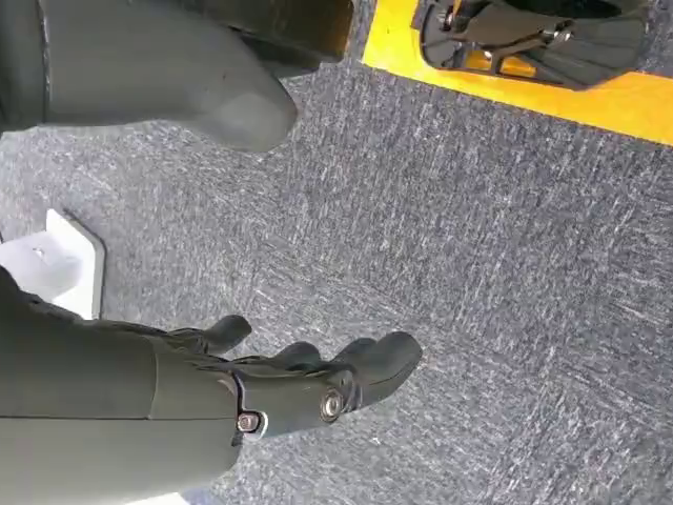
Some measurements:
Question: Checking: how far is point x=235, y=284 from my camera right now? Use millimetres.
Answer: Approximately 885 millimetres.

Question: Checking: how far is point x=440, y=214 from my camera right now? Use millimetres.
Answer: Approximately 629 millimetres.

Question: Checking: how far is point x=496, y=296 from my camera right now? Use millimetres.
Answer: Approximately 607 millimetres.

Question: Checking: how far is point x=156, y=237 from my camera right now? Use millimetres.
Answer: Approximately 1008 millimetres.

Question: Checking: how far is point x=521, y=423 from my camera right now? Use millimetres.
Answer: Approximately 620 millimetres.

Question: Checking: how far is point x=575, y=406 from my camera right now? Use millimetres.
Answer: Approximately 578 millimetres.

